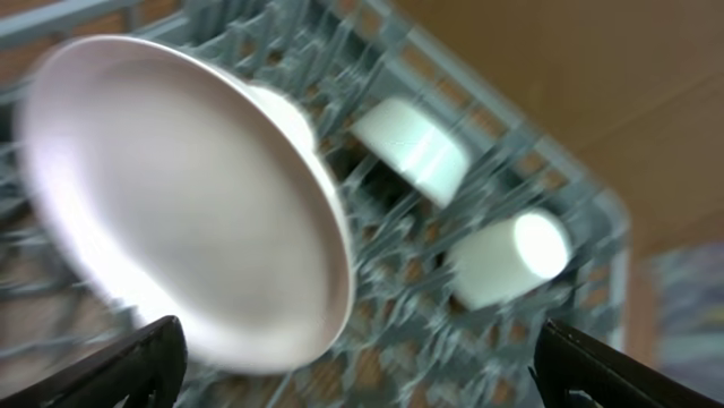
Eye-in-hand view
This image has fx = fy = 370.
Next, the distance between pixel <431, 175> and pixel <638, 237>.
Options: 21.1 cm | 9.9 cm | 44.7 cm | 4.7 cm
Answer: 44.7 cm
I'd like the distance from the camera to pixel <431, 175>.
Options: 30.1 cm | 46.1 cm
Answer: 30.1 cm
Pixel <258, 316> is how far from the camera?
Options: 31.3 cm | 21.2 cm
Answer: 21.2 cm
